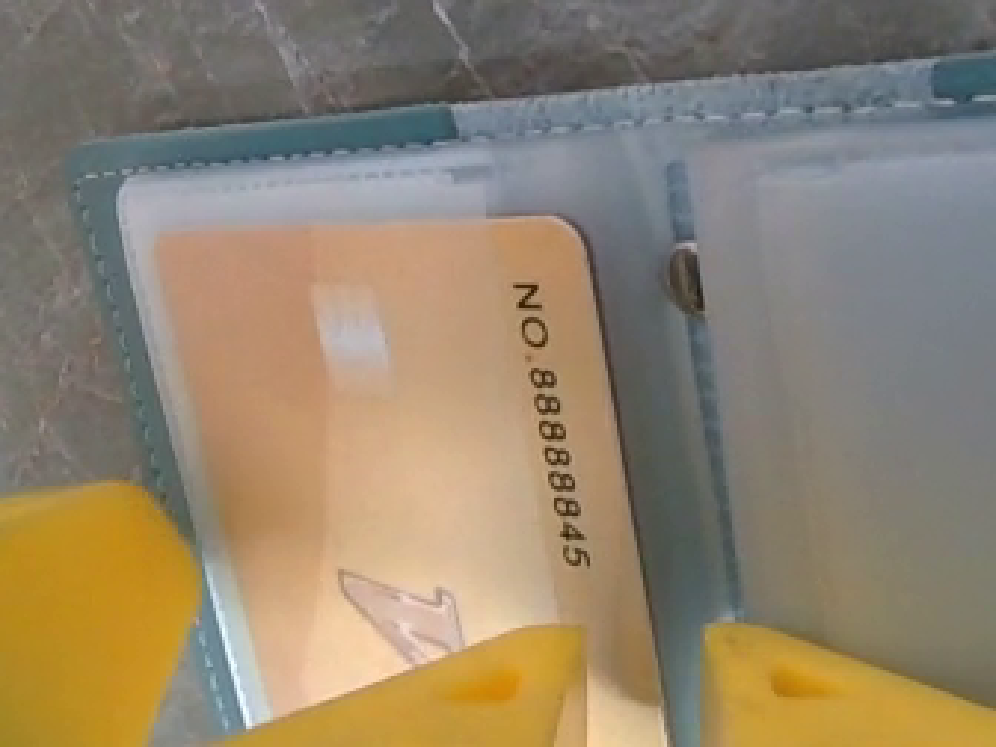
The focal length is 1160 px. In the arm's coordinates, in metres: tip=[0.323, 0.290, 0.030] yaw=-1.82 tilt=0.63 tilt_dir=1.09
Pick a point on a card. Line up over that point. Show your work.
Card: at (401, 449)
Where the gripper would land: (649, 670)
Gap right in the image ≈ -0.027 m
Gap up in the image ≈ 0.012 m
Image right, in the arm's axes = (cos(yaw), sin(yaw)) = (cos(-1.82), sin(-1.82)) = (-0.247, -0.969)
Image up, in the arm's axes = (-sin(yaw), cos(yaw)) = (0.969, -0.247)
Move = gap right × image right + gap up × image up = -0.027 × (-0.247, -0.969) + 0.012 × (0.969, -0.247) = (0.018, 0.023) m
Goal = tip + move = (0.323, 0.290) + (0.018, 0.023) = (0.341, 0.313) m
Length of the move = √(0.018² + 0.023²) = 0.029 m
Already lined up (within 0.02 m)? 0.029 ≥ 0.02, so no
